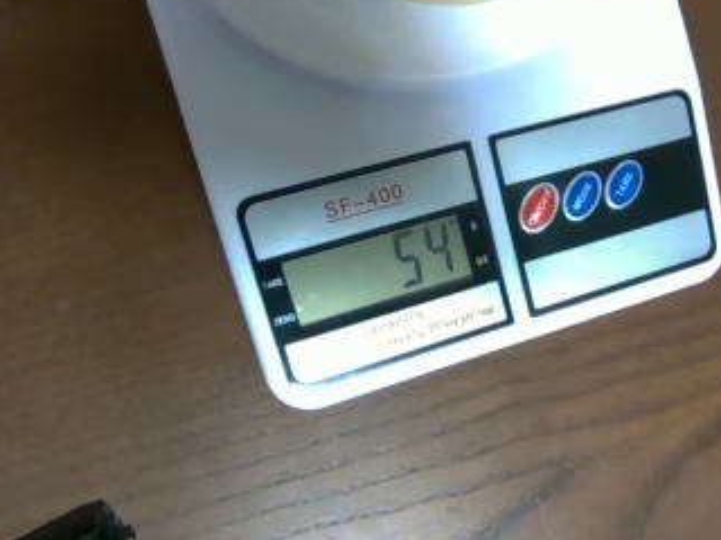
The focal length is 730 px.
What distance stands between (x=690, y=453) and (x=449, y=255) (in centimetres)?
11.4

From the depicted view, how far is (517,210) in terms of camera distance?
213mm

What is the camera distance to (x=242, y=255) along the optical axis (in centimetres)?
20.4

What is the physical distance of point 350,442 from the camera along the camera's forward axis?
226 millimetres

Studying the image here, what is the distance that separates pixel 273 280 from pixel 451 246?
2.01 inches

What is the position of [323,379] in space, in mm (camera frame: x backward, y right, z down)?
(-210, -10, 31)

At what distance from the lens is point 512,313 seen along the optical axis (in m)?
0.22

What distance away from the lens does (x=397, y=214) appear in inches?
8.22

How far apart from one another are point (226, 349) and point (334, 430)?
0.04 m

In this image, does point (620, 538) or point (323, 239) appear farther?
point (620, 538)

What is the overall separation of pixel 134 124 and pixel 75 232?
0.114ft

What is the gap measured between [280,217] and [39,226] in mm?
68

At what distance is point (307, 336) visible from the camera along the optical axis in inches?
8.19

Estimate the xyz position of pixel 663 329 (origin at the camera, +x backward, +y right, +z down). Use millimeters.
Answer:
(-238, 104, 20)

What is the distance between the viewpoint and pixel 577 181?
8.47 inches

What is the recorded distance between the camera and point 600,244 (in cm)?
21.8

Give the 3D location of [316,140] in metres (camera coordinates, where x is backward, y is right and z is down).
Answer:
(-0.204, -0.011, -0.035)

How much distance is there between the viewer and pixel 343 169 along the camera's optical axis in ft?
0.68

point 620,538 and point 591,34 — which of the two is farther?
point 620,538

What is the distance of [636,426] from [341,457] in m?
0.10
